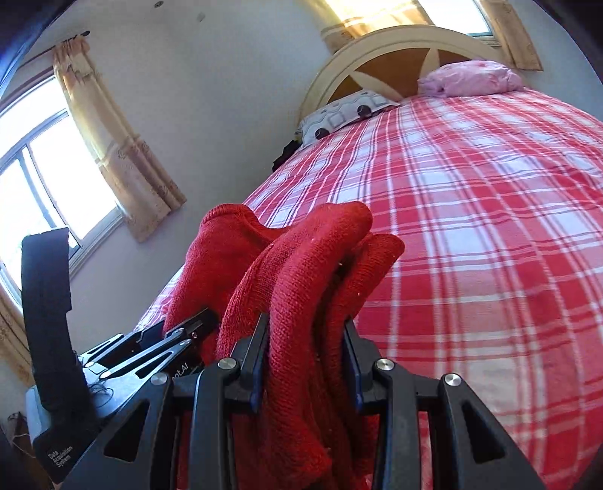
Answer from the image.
**Question:** In this picture, how far from the camera is the spot at (289,383), in cm?
**Answer:** 8.3

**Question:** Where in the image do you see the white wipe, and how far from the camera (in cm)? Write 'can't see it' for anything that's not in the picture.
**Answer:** can't see it

**Question:** Is the bed located at (490,225) at a shallower depth than the spot at (396,130)? Reply YES or NO. Write 'can't see it' for anything that's not in the picture.
**Answer:** YES

